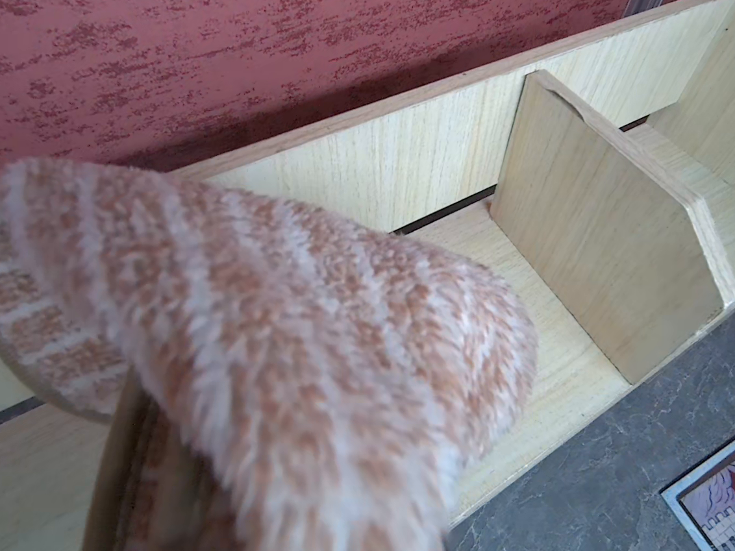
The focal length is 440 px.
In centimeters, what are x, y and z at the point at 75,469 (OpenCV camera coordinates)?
(-14.3, 8.8, 22.9)

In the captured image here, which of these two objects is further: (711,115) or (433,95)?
(711,115)

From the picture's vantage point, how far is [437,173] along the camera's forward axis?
250 millimetres

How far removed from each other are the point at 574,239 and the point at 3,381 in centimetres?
28.8

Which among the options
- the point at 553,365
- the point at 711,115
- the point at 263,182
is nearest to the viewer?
the point at 263,182

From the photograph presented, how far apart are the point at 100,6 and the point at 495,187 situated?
0.32m

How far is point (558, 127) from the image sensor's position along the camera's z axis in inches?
8.71

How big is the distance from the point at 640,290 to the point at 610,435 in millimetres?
334

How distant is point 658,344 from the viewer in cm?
22.2

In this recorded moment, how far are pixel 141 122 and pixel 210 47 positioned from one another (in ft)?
0.31

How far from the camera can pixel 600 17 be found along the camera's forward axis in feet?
2.03

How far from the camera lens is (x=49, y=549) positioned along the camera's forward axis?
0.21 metres

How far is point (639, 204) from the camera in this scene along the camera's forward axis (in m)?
0.20

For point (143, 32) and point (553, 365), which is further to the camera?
point (143, 32)

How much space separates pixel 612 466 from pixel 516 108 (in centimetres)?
39.5

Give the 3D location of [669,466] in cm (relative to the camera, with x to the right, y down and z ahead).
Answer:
(31.8, 18.6, 47.0)

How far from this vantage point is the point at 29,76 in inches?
13.13

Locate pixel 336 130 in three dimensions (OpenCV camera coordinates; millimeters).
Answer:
(-14, -62, 194)

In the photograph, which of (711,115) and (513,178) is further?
(711,115)

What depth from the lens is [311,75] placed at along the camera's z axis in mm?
453

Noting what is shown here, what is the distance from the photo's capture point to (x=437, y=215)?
0.32 meters

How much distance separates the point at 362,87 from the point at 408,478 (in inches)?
19.73

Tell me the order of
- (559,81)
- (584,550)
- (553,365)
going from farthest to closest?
(584,550) → (553,365) → (559,81)
